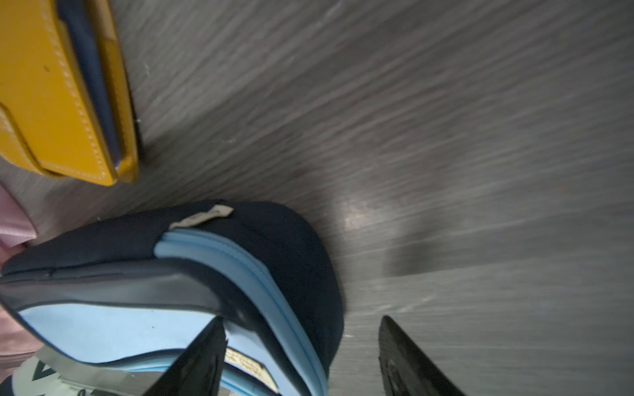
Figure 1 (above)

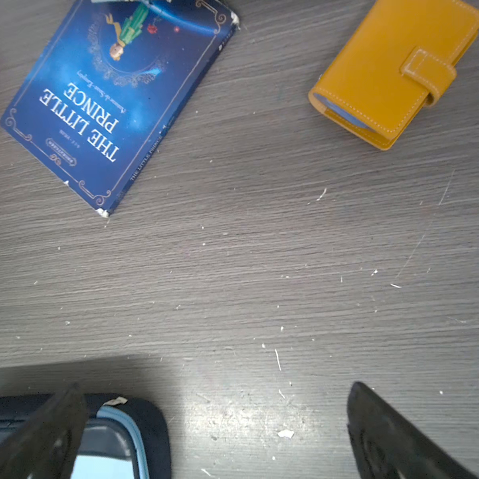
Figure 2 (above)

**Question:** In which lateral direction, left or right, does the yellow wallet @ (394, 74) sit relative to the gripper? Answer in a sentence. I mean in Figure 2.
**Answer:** To center on the yellow wallet @ (394, 74), the arm must translate right.

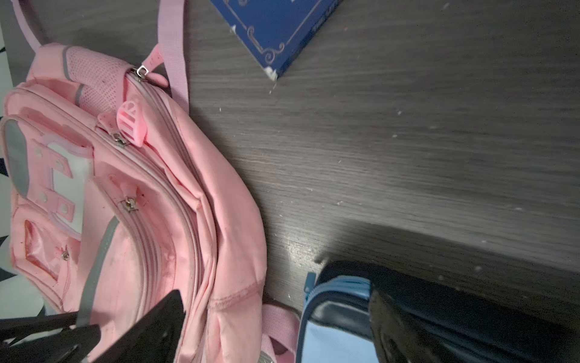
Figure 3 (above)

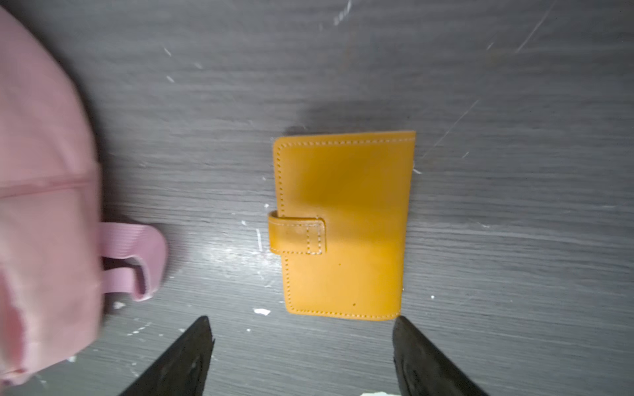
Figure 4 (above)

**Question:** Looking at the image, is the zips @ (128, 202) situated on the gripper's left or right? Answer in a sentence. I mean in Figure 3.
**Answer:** Relative to the end effector, the zips @ (128, 202) falls on the left.

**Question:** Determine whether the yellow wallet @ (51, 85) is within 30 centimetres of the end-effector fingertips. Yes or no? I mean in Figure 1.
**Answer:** yes

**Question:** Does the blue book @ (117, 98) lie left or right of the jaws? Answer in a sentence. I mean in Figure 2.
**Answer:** To reach the blue book @ (117, 98), the hand has to go left.

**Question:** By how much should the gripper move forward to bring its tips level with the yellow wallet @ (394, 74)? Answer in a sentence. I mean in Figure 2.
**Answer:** In the gripper's forward direction, the gap from the tips to the yellow wallet @ (394, 74) measures 16.9 centimetres.

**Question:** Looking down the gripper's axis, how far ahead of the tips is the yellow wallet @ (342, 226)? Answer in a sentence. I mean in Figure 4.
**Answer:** The forward offset of the yellow wallet @ (342, 226) from the gripper's fingertips along the approach axis is 3.6 centimetres.

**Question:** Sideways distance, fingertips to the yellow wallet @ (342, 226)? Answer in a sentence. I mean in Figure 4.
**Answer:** The arm's lateral step to align the jaws with the yellow wallet @ (342, 226) is 2.2 centimetres right.

